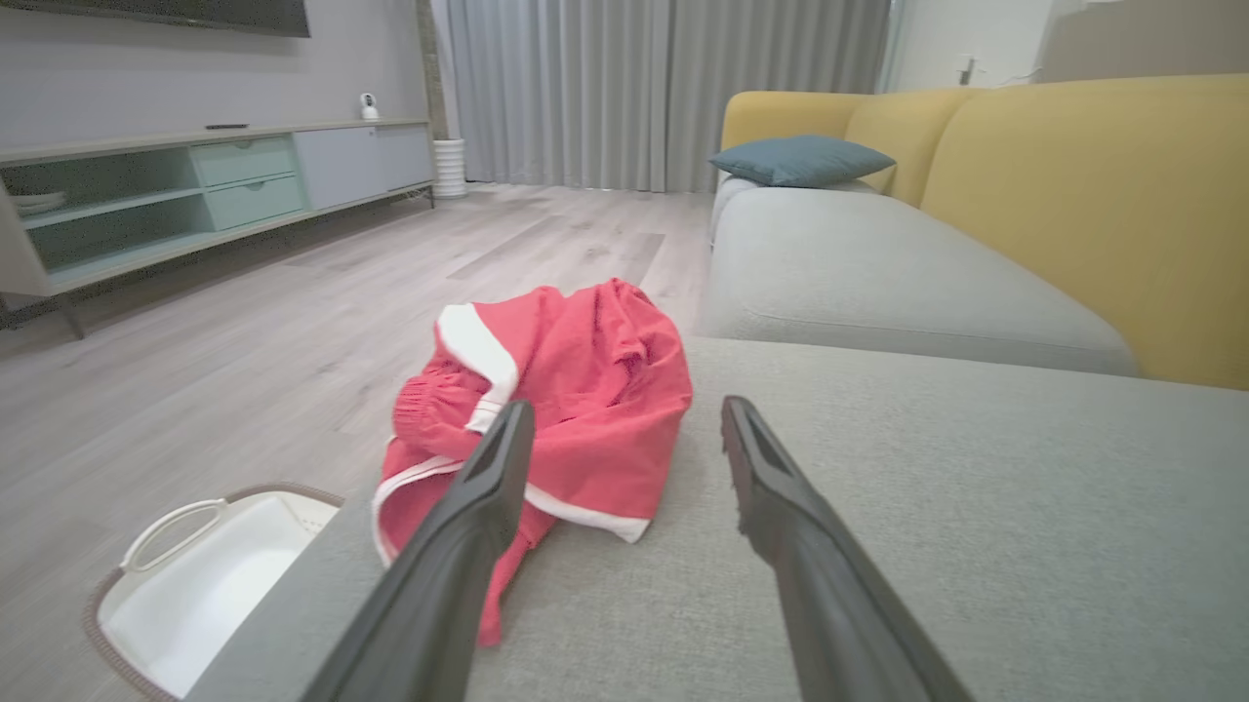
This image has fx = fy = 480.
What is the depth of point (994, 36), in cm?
170.5
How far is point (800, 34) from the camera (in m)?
3.114
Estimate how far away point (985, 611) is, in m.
0.222
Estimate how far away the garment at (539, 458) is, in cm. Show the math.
Actual size ≈ 15.0 cm
Edges: (393, 412), (660, 497)
Apparent size = √((660 - 393)² + (497 - 412)²) = 280 px
Distance = focal length · actual size / apparent size = 480 · 15.0 / 280 = 25.7 cm
